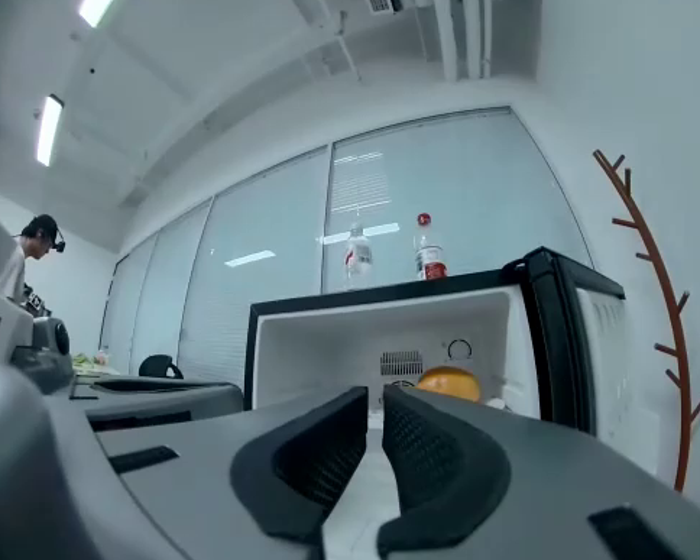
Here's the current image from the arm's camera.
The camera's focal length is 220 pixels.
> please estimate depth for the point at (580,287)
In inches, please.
about 6.3 inches
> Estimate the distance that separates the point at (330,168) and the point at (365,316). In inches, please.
about 42.7 inches
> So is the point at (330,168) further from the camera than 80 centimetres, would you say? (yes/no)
yes
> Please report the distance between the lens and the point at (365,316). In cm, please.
about 30.2 centimetres
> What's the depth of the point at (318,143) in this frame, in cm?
about 125.1 centimetres
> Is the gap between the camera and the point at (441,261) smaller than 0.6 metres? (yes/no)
yes
